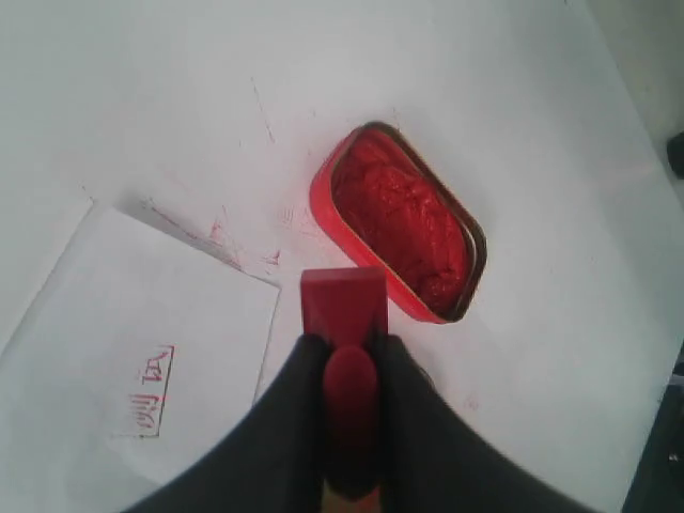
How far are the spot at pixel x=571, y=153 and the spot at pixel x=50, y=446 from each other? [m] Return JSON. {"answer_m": 0.486}
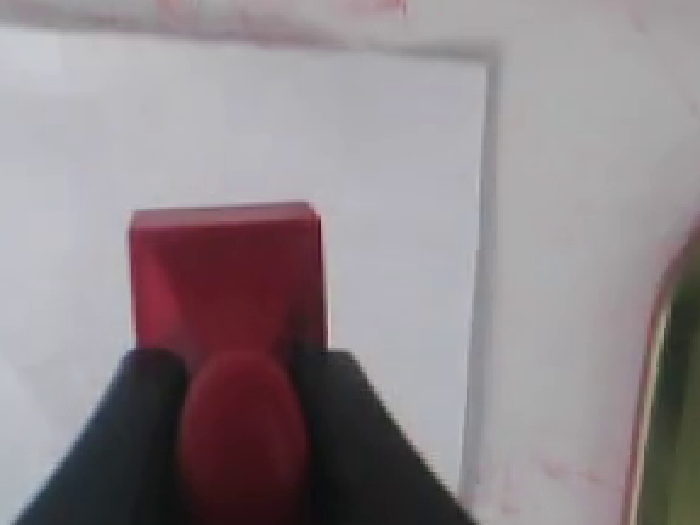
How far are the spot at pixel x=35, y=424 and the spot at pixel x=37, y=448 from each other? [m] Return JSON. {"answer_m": 0.005}
